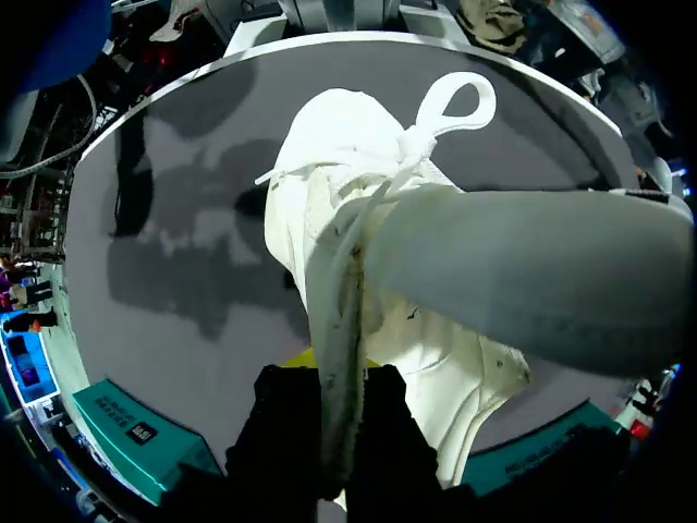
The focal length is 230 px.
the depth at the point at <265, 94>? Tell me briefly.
The point at <265, 94> sits 230 millimetres from the camera.

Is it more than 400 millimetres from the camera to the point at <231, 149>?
No

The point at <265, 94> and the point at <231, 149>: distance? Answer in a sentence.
Measured point to point, the point at <265, 94> and the point at <231, 149> are 88 millimetres apart.

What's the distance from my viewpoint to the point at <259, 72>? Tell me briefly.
The camera depth at the point at <259, 72> is 231 millimetres.

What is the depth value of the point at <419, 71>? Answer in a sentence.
Looking through the camera, the point at <419, 71> is about 210 millimetres away.

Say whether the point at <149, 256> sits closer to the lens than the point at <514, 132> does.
No

